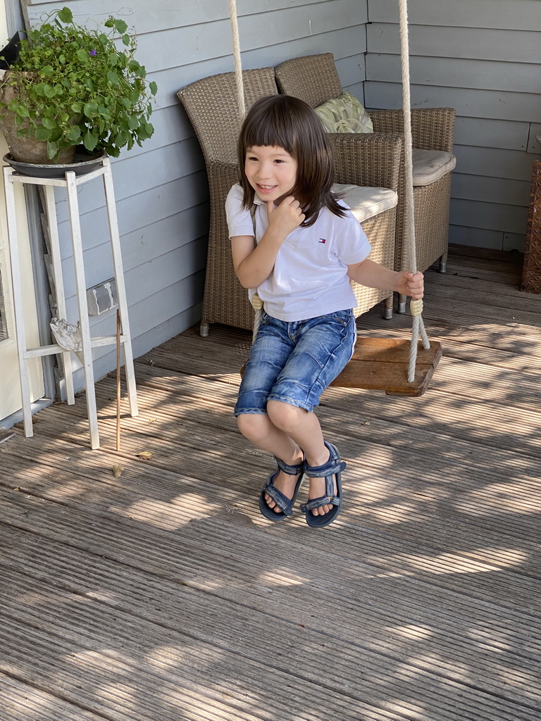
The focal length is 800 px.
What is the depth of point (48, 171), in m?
2.355
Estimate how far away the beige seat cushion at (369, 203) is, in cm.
310.9
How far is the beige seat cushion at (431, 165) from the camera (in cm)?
358.4
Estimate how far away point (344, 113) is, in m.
3.713
